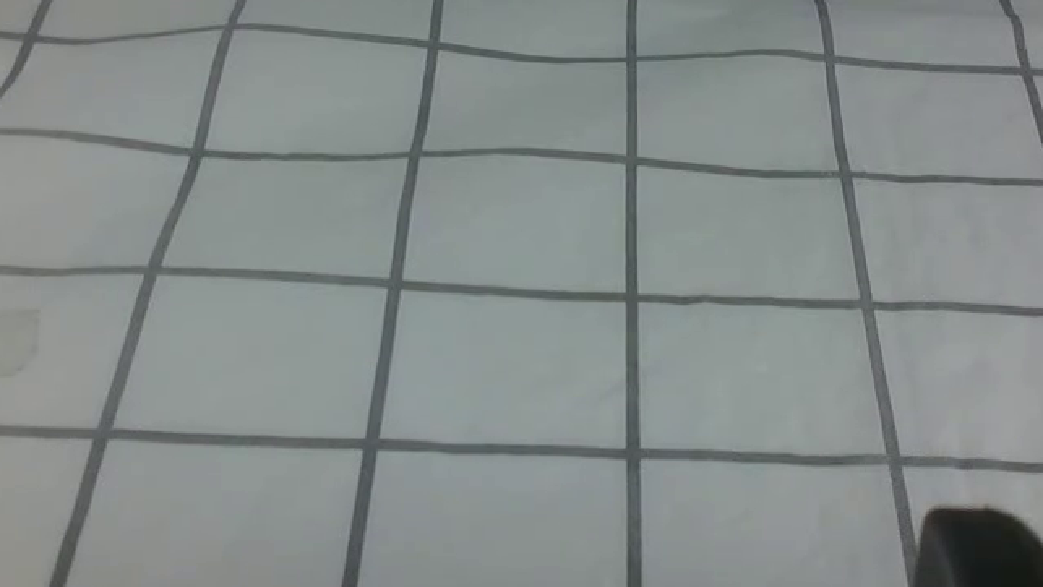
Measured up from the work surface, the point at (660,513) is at 0 inches.
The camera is 7 inches above the work surface.
